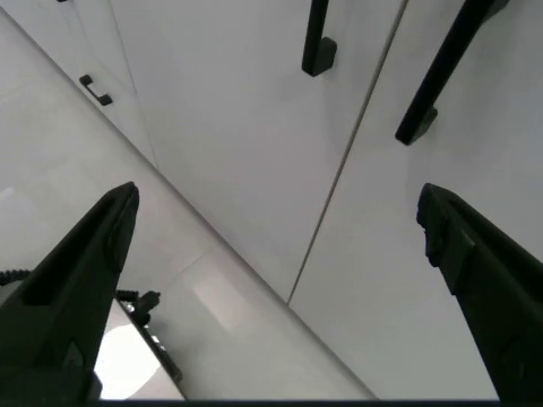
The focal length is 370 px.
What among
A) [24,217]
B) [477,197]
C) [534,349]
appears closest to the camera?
[534,349]

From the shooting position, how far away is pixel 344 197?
0.33 metres

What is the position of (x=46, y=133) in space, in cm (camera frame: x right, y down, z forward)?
(-58.7, -18.2, 93.2)

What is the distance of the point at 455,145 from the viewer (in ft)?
0.71

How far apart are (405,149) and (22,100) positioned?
1099 millimetres

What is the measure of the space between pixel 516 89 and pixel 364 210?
15.5 centimetres

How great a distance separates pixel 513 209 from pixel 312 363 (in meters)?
0.56

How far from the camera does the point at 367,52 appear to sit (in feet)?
0.73

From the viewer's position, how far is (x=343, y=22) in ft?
0.73

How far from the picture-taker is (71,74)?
866 millimetres

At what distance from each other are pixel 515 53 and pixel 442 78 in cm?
3.0

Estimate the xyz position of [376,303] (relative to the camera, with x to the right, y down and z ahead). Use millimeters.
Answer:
(107, 104, 388)

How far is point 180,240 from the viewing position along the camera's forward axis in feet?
2.63

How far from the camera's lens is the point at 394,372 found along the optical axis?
17.83 inches

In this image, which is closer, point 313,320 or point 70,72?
point 313,320

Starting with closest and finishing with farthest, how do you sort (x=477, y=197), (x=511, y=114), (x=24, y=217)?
(x=511, y=114), (x=477, y=197), (x=24, y=217)

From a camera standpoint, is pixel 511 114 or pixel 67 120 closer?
pixel 511 114

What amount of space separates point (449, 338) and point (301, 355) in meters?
0.41

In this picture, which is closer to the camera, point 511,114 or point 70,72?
point 511,114

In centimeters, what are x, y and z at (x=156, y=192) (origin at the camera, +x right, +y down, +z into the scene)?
(-27.2, -2.5, 85.7)

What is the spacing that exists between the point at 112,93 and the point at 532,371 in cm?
76.1

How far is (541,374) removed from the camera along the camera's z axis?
2.84 inches

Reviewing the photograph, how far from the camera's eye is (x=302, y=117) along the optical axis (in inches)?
11.99
